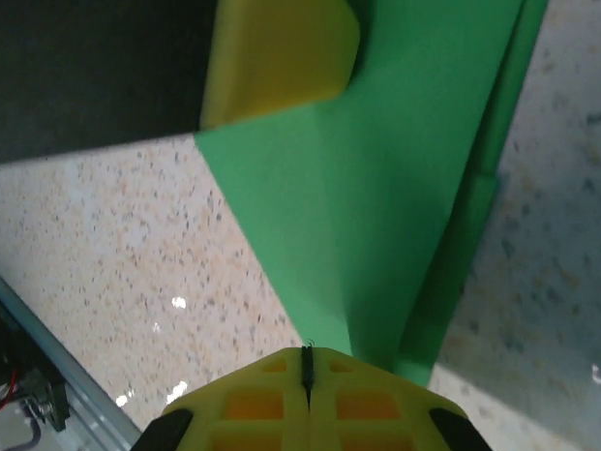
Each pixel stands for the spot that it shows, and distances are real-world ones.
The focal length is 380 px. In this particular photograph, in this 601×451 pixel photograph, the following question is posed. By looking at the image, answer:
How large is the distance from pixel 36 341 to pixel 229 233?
309 mm

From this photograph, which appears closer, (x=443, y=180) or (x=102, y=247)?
(x=443, y=180)

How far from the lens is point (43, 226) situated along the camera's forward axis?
0.243 m

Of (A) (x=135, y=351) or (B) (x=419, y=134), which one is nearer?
(B) (x=419, y=134)

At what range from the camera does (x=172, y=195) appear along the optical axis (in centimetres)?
14.6

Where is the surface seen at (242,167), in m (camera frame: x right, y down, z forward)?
(-0.018, -0.018, 0.119)

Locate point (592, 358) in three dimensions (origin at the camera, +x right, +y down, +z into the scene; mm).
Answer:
(58, 27, 74)

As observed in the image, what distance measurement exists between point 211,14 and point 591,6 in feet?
0.198

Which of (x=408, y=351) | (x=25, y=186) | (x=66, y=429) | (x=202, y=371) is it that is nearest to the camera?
(x=408, y=351)

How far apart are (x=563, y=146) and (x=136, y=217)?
0.510 ft

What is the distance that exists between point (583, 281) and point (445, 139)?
3.8 centimetres

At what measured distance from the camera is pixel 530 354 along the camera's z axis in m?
0.081

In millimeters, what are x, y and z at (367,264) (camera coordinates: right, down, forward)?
(17, 10, 99)

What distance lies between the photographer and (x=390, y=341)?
10.0 cm

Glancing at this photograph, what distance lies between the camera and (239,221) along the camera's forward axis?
0.126 m

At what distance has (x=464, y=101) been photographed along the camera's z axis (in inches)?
2.93

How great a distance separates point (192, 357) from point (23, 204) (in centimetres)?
17.5

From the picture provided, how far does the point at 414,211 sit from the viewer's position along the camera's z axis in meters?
0.086

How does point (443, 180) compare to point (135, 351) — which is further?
point (135, 351)

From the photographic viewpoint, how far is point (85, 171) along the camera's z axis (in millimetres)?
185

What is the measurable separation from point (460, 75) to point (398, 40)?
0.050 feet

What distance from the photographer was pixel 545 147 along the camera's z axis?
6.9 cm

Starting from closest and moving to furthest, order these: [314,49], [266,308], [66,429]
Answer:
[314,49]
[266,308]
[66,429]
